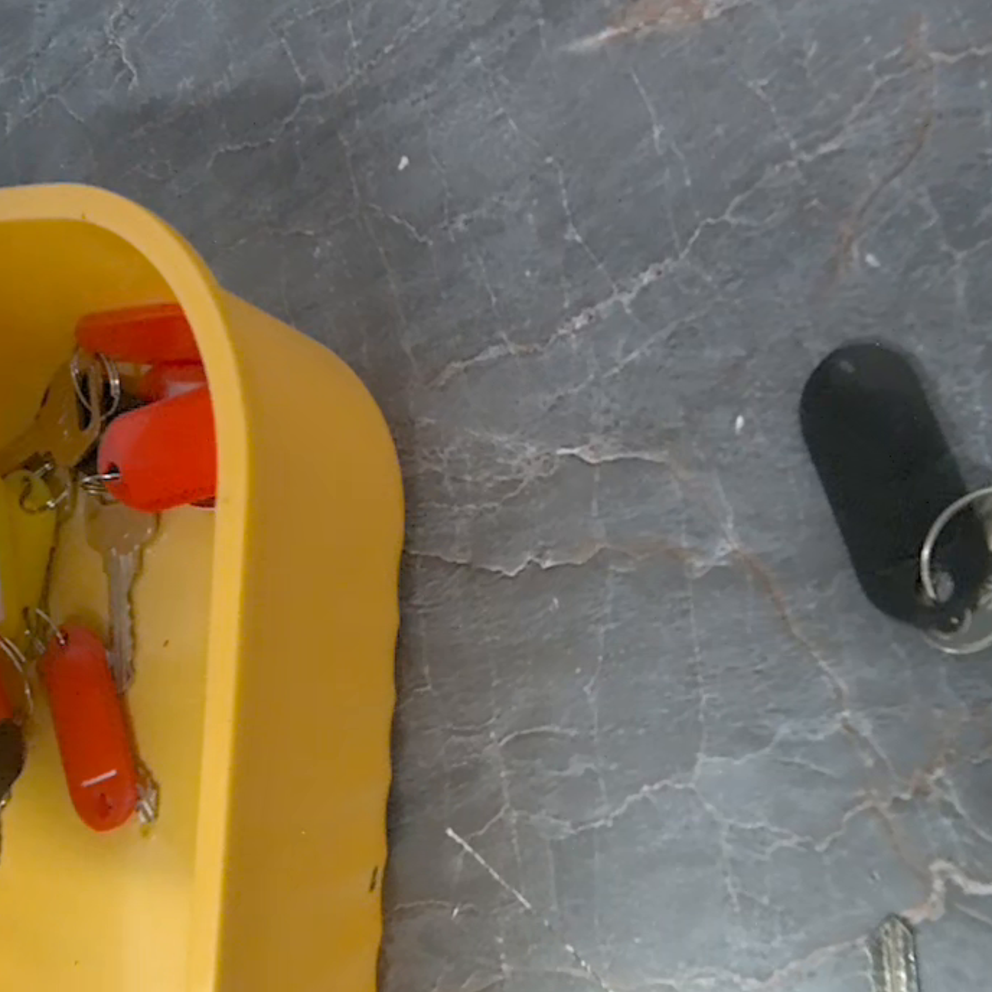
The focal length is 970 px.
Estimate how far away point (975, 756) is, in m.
0.167
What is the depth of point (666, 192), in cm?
19.3
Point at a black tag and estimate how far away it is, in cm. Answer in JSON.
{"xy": [877, 444], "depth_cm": 17.1}
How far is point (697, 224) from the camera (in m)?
0.190
